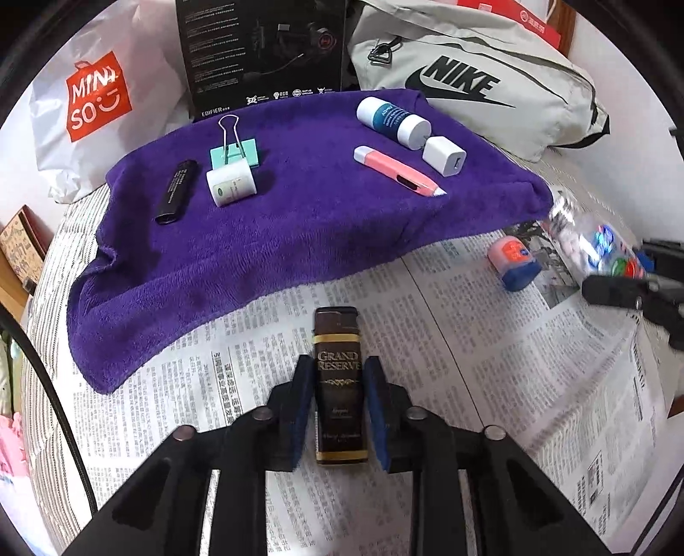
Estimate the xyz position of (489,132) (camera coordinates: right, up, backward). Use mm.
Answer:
(203, 220, -257)

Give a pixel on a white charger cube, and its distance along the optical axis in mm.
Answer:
[444, 155], 185 mm

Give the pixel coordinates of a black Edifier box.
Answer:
(265, 51)

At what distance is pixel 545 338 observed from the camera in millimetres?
134

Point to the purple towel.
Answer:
(299, 222)

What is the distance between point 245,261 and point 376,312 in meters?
0.073

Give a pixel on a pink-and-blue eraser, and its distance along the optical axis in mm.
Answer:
[512,262], 143 mm

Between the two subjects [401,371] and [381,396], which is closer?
[381,396]

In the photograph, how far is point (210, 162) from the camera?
20.5cm

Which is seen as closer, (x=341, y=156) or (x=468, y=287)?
(x=468, y=287)

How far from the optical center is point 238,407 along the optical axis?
0.114m

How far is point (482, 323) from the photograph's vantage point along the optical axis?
140 millimetres

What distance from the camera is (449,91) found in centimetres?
23.6

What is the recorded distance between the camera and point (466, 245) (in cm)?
16.9

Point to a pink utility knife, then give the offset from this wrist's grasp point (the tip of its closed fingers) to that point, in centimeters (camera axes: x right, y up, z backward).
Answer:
[397,170], offset (4.7, 13.4, -5.4)

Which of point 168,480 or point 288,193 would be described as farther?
point 288,193

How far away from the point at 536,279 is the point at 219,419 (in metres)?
0.228

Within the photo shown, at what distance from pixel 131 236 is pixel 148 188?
67mm

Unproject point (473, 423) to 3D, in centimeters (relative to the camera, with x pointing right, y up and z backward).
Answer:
(6.9, -6.5, -11.1)

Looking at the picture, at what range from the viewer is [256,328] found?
13.5 centimetres

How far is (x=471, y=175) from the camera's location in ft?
0.680

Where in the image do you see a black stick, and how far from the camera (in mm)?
(176, 190), 171 mm

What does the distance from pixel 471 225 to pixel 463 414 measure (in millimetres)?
123
